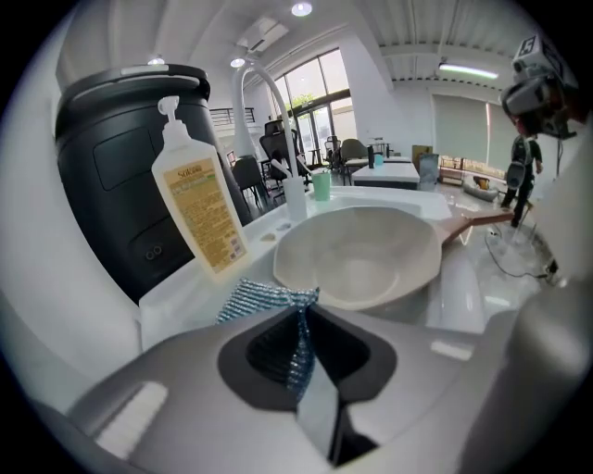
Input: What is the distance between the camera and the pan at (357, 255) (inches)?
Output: around 13.1 in
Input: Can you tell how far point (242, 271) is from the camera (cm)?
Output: around 25.7 cm
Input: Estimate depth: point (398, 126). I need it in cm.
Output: around 283.2 cm
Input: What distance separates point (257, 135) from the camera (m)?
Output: around 5.254 m
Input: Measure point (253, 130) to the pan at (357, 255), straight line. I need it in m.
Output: around 7.021 m
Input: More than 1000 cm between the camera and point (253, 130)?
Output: no
